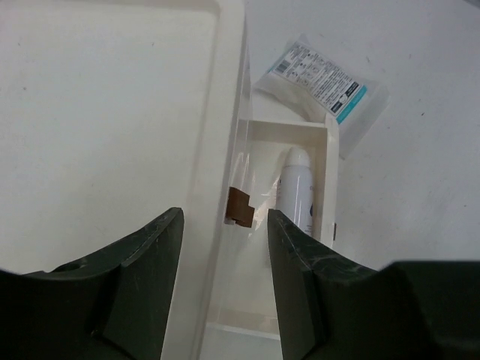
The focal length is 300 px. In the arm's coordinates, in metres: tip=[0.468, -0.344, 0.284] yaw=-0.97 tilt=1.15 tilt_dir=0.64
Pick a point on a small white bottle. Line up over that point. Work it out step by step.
Small white bottle: at (295, 181)
Where the gripper would land: (226, 219)
Error right in the picture: about 0.064 m
Error up in the picture: about 0.072 m
Picture right, in the arm's axes = (cos(yaw), sin(yaw)) = (cos(-0.97), sin(-0.97)) = (0.565, -0.825)
Picture up, in the arm's axes = (-sin(yaw), cos(yaw)) = (0.825, 0.565)
Move = error right * picture right + error up * picture up = 0.064 * (0.565, -0.825) + 0.072 * (0.825, 0.565) = (0.096, -0.012) m
Target = tip + move = (0.468, -0.344) + (0.096, -0.012) = (0.564, -0.356) m
Distance to move = sqrt(0.096^2 + (-0.012)^2) = 0.097 m
Lined up to begin with (within 0.02 m)? 0.097 >= 0.02, so no
